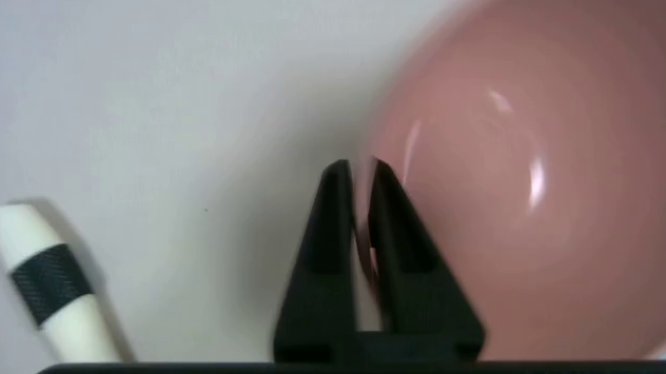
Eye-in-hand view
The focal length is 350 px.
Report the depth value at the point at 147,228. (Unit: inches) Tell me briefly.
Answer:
7.2 in or so.
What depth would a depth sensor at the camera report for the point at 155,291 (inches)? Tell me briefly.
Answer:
Looks like 6.8 in.
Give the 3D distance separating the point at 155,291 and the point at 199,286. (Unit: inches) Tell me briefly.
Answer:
Close to 0.8 in.
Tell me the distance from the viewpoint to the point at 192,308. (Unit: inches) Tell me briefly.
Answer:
Approximately 6.8 in.
